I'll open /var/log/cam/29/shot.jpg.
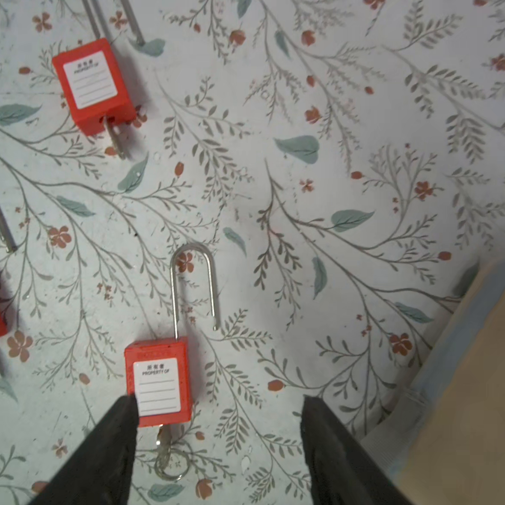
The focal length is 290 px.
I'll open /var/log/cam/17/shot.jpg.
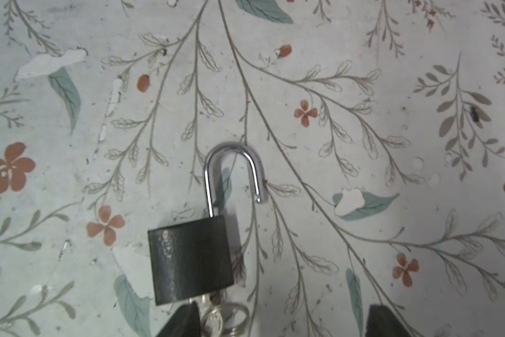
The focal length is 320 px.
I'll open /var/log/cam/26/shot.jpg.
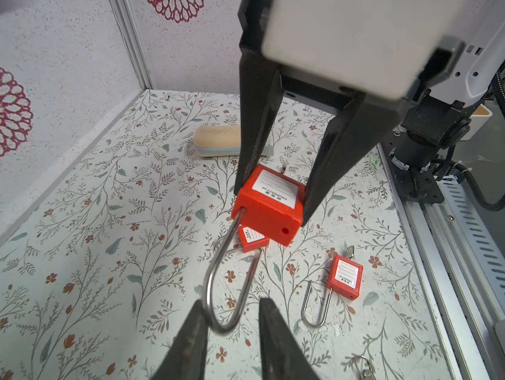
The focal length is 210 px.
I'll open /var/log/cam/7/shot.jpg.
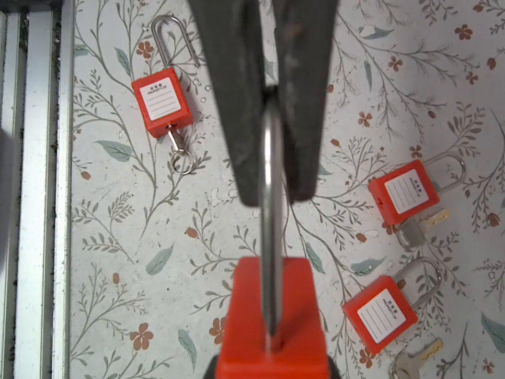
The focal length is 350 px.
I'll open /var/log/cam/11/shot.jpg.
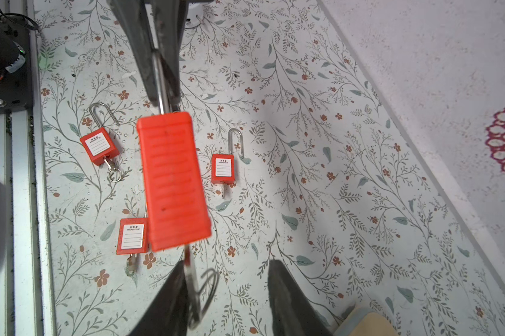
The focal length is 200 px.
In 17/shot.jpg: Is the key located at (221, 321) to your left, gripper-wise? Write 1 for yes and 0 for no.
1

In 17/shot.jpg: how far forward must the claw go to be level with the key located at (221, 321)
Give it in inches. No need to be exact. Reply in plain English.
The along-axis distance from the fingertips to the key located at (221, 321) works out to 1 inch.

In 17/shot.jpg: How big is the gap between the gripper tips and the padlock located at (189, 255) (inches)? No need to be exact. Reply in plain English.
The separation between the fingertips and the padlock located at (189, 255) measures 2 inches.

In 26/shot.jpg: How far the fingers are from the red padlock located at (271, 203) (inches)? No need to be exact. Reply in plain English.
Distance from the claw tips to the red padlock located at (271, 203) is estimated at 2 inches.

